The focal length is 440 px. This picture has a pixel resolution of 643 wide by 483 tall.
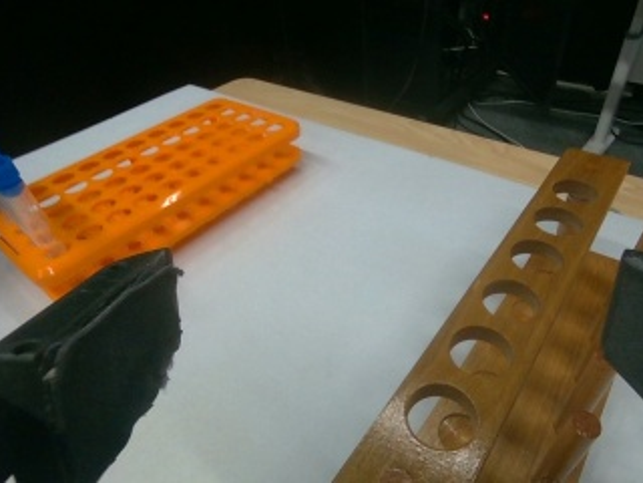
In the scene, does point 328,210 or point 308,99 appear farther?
point 308,99

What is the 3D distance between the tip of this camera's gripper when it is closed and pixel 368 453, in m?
0.06

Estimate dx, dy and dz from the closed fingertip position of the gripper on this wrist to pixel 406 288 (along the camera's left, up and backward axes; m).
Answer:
(-0.044, -0.026, -0.187)

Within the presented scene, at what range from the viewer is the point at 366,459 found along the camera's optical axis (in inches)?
5.27

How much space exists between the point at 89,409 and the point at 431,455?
0.341 ft

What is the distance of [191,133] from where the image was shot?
1.331ft

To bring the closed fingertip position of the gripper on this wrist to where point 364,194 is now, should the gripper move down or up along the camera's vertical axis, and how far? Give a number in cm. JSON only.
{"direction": "up", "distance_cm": 4.9}

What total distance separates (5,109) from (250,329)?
980mm

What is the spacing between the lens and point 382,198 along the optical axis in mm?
381

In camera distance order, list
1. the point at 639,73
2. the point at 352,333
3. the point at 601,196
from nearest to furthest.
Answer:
the point at 601,196 < the point at 352,333 < the point at 639,73

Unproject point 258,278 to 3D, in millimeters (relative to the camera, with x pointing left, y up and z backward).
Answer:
(46, -27, -323)

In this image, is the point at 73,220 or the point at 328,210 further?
the point at 328,210

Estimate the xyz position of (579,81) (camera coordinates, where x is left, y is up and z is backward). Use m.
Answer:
(-1.158, 0.717, -1.884)

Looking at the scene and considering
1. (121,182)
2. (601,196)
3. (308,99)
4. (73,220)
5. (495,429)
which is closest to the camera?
(495,429)

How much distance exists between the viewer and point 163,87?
4.387ft

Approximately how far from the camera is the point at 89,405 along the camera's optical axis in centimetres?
6.3

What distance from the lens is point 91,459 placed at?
0.06 metres

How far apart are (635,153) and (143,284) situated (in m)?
1.84

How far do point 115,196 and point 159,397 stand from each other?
0.16 meters

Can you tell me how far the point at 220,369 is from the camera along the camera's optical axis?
26.7 cm

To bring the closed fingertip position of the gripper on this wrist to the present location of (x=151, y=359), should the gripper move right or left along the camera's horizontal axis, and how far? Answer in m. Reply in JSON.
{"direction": "left", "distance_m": 0.045}

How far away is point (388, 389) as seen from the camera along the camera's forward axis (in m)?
0.24

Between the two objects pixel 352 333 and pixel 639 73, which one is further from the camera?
pixel 639 73

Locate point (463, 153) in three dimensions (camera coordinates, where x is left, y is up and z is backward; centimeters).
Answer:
(-15.3, 9.4, -46.1)

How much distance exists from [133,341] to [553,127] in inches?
76.43

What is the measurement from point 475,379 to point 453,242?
0.19 m

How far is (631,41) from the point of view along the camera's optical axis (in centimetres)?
128.2
